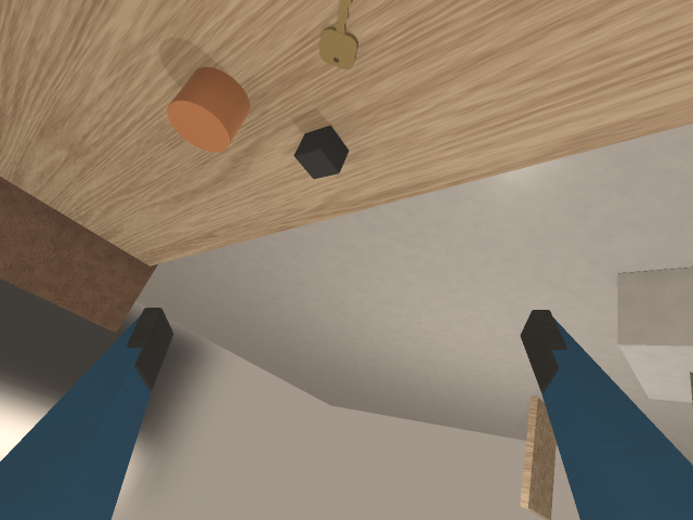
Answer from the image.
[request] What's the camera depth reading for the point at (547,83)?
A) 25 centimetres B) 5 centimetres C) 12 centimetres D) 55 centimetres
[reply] A
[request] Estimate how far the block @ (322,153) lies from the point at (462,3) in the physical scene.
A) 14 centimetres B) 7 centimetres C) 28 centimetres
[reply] A
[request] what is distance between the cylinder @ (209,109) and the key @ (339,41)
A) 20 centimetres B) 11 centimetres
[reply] B
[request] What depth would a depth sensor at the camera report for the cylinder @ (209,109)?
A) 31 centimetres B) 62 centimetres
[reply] A
